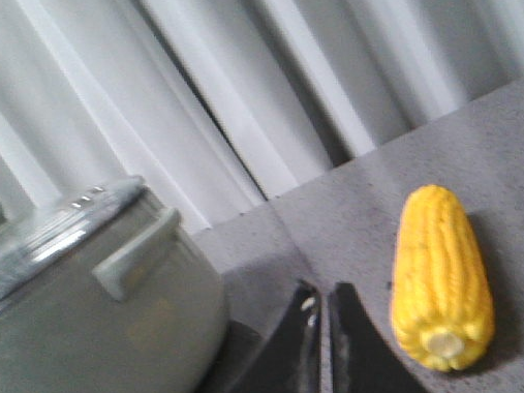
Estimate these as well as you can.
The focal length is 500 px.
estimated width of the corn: 4.7 centimeters.
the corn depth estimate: 24.2 centimeters.
